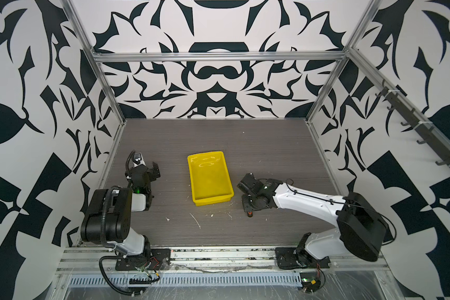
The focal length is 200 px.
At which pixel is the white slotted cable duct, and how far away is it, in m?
(275, 279), 0.716 m
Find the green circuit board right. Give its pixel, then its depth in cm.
(310, 283), 71.2 cm
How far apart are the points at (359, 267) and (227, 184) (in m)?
0.569
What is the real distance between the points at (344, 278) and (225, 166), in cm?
59.6
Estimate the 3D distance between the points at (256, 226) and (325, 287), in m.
0.295
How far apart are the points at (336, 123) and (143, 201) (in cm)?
100.6
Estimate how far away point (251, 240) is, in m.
0.805
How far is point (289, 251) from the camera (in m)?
0.765
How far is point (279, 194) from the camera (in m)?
0.580
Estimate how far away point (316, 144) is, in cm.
117.5
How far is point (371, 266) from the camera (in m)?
0.743
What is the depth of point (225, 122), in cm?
128.0
